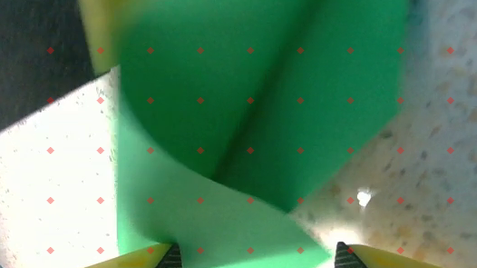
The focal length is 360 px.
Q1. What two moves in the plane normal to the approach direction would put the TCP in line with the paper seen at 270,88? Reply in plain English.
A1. You'd go 3 millimetres right and 39 millimetres up.

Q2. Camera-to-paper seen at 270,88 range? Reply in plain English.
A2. It's 98 millimetres away.

